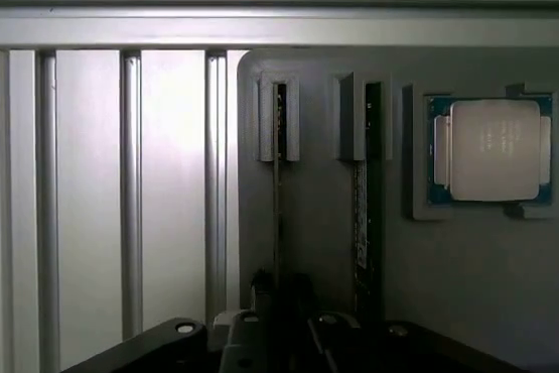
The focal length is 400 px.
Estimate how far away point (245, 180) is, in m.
0.176
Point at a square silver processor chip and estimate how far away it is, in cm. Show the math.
Location: (493, 155)
Opposite edges: (435, 150), (549, 150)
Size in the image = 549 - 435 = 114 px
Physical size ~ 4.8 cm
Distance from the camera = focal length * physical size / size in the image = 400 * 4.8 / 114 = 16.8 cm
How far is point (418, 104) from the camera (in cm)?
16.5
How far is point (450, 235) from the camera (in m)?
0.175
